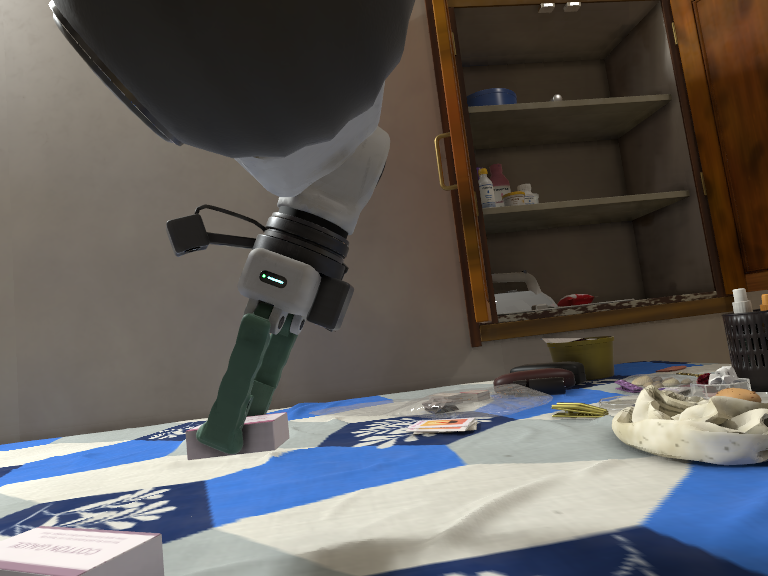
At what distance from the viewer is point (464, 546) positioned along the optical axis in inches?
12.56

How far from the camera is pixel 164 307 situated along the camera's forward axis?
127.0 centimetres

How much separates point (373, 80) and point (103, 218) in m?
1.38

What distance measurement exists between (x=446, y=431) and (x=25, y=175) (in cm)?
127.8

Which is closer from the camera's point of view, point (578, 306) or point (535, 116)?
point (578, 306)

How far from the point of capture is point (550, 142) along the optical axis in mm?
1768

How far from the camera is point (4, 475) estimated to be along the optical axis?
75.3 cm

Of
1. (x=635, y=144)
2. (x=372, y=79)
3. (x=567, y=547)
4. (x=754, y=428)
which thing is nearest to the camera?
(x=372, y=79)

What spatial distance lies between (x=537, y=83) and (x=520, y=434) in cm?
156.7

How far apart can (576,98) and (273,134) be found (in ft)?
6.47

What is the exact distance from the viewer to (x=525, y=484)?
426 millimetres

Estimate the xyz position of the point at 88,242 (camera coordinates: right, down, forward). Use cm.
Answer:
(-76.6, -11.8, 126.9)

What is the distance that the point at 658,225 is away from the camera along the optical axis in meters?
1.65

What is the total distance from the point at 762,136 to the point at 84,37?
1684 mm

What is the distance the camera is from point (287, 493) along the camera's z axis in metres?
0.49

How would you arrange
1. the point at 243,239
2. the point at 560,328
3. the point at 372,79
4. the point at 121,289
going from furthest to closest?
the point at 560,328 → the point at 121,289 → the point at 243,239 → the point at 372,79

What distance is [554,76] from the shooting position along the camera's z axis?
5.964ft

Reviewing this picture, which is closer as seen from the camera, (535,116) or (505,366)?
(505,366)

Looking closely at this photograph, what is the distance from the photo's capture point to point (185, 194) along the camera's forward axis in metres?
1.31

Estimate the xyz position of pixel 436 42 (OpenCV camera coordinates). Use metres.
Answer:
(0.153, -0.717, 1.431)

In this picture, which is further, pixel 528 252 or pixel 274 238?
pixel 528 252

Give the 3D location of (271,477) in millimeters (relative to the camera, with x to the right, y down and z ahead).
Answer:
(-127, 214, 553)

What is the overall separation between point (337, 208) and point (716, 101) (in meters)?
1.55
